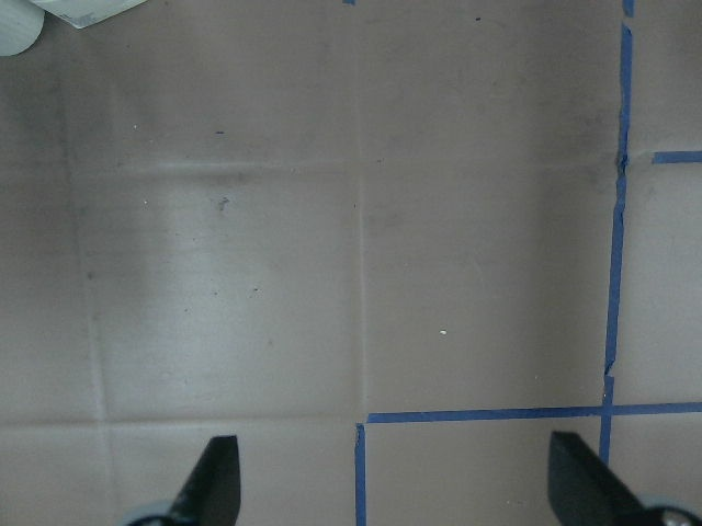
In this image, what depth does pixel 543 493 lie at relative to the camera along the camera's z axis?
50.4 cm

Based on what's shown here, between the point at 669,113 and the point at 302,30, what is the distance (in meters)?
0.33

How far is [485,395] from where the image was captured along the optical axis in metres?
0.49

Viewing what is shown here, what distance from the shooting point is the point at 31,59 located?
434mm

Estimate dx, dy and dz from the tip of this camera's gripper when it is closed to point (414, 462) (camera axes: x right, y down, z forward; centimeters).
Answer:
(4.7, 13.7, 33.7)

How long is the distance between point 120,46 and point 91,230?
0.16 metres

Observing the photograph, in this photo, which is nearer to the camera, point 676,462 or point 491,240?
point 491,240

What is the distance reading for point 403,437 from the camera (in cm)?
49.2

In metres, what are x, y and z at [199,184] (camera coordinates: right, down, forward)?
(-0.137, -0.070, 0.452)

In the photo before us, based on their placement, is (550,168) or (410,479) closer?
(550,168)

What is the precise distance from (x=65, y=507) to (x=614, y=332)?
55.8 centimetres

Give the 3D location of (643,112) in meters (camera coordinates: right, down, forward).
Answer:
(0.255, -0.133, 0.448)

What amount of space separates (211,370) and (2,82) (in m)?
0.31

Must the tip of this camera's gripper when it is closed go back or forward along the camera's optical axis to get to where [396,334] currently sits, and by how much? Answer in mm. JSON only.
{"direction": "forward", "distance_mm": 316}

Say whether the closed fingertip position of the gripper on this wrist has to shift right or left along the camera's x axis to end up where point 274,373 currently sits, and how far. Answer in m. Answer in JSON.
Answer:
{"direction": "left", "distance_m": 0.086}

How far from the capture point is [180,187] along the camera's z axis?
0.45 metres

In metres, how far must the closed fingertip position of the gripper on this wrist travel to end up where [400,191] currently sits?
0.32

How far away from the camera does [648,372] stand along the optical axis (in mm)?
485

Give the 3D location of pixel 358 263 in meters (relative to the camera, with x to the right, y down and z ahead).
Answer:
(0.004, 0.000, 0.465)

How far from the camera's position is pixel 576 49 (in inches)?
17.28

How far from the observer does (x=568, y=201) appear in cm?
45.8

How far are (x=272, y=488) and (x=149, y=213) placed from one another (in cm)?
28.8

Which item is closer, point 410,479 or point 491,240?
point 491,240

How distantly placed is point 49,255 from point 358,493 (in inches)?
14.40

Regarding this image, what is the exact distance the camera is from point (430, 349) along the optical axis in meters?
0.48
